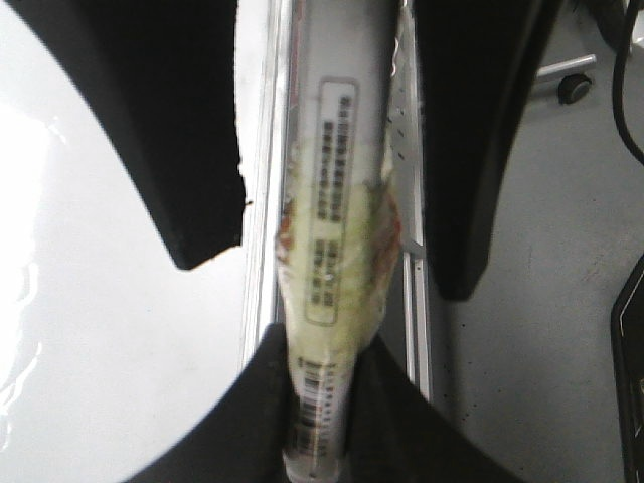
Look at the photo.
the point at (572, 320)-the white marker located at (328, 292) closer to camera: the white marker located at (328, 292)
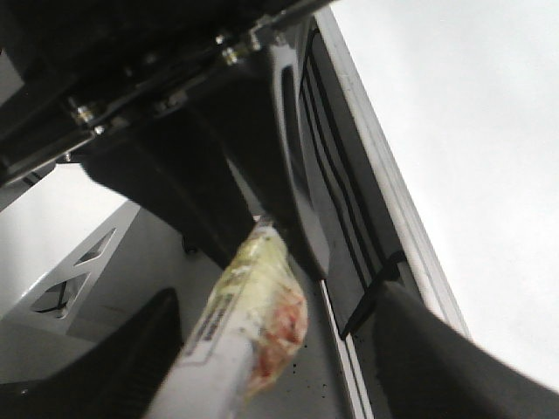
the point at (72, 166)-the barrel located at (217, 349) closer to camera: the barrel located at (217, 349)
